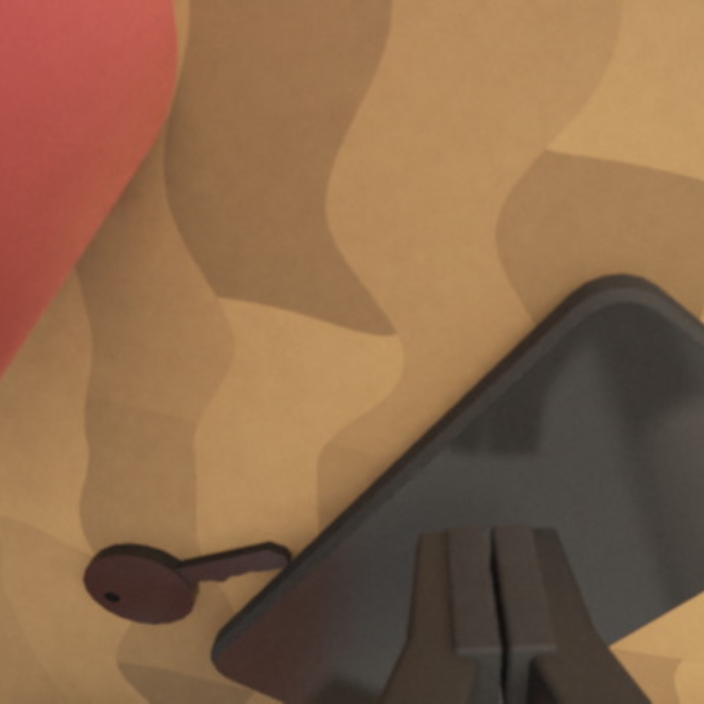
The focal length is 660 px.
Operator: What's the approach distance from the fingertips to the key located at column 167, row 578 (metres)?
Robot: 0.032
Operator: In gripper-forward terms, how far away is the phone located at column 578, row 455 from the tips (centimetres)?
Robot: 1.6
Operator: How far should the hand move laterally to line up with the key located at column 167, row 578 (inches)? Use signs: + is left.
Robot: 2.9
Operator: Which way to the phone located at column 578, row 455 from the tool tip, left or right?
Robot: right
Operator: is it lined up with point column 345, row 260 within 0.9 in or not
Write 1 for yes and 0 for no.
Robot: 0
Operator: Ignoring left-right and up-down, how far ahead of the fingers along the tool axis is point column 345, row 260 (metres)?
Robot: 0.026
